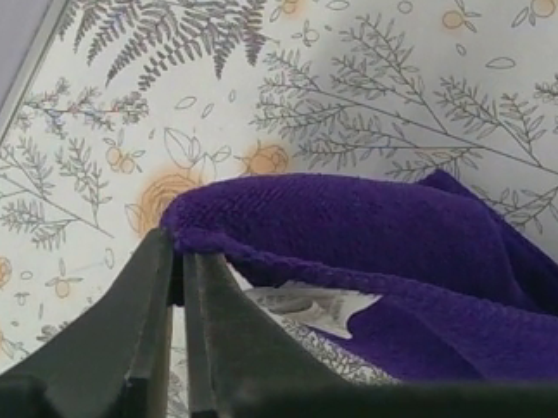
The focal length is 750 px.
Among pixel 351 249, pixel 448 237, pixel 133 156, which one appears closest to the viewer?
pixel 351 249

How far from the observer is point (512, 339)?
24.6 centimetres

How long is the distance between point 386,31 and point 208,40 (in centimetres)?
9.1

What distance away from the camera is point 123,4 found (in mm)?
395

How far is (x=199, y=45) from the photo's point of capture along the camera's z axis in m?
0.378

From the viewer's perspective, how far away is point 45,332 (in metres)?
0.396

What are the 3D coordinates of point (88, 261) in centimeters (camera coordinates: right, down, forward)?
(-10.2, 2.8, 39.0)

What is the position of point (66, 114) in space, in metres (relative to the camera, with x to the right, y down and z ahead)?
(-0.119, -0.053, 0.402)

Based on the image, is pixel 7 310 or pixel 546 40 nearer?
pixel 546 40

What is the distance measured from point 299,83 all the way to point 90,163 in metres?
0.123

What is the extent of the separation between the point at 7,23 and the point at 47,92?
0.210 ft

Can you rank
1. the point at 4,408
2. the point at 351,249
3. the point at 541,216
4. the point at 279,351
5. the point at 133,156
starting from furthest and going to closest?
the point at 133,156, the point at 541,216, the point at 351,249, the point at 279,351, the point at 4,408

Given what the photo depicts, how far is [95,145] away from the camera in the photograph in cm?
39.4

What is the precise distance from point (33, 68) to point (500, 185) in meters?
0.265

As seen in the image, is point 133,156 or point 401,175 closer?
point 401,175

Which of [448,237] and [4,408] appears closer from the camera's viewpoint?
[4,408]

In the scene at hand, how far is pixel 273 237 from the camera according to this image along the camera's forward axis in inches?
7.07

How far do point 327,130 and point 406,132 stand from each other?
0.037 meters

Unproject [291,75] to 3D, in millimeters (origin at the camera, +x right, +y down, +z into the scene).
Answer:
(5, -65, 360)

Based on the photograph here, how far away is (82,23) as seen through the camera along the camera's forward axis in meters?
0.403

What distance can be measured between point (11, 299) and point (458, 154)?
0.250 meters

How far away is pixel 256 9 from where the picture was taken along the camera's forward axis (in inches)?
14.51

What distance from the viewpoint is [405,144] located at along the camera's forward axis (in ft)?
1.115
